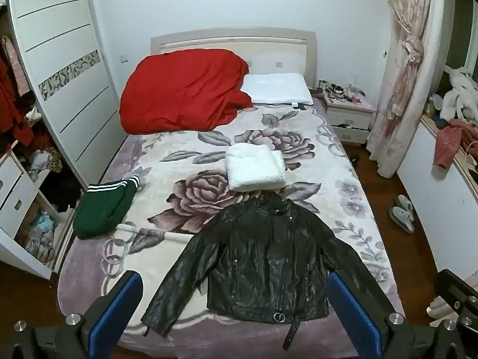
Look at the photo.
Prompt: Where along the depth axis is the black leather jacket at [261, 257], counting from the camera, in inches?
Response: Approximately 29.4 in.

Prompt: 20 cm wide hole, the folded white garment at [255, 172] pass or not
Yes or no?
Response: No

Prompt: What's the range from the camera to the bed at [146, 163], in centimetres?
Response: I'd say 116.0 cm.

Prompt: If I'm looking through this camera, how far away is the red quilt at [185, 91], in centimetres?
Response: Approximately 128.1 cm.

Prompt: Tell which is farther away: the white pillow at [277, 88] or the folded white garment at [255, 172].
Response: The white pillow is further away.

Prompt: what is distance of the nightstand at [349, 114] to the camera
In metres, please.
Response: It's roughly 1.598 m from the lens.

